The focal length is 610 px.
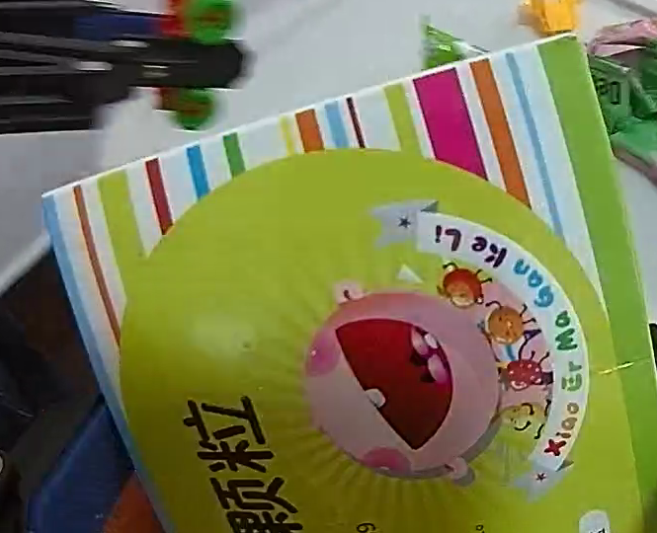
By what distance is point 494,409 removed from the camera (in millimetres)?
86

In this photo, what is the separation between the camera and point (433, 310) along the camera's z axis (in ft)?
0.279

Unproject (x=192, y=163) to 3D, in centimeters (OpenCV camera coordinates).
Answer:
(-2.0, -1.5, 8.7)

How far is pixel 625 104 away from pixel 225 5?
29.2 cm

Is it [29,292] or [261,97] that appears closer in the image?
[261,97]

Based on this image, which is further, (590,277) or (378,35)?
(378,35)

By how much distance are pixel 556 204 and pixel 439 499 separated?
4.9 centimetres

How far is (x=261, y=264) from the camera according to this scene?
8.7cm

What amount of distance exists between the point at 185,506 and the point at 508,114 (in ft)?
0.267

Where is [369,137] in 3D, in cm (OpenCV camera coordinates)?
(0.6, -1.8, 8.3)

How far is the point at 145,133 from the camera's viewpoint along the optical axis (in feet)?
1.558

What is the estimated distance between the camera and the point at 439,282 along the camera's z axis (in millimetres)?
84

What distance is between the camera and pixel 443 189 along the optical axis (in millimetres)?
83

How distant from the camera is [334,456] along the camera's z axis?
0.090 m

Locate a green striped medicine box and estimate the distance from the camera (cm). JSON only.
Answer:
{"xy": [389, 400], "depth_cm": 8.8}

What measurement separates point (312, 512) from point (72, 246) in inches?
2.24

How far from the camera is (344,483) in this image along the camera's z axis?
0.298ft

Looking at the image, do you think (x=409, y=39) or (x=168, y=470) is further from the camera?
(x=409, y=39)
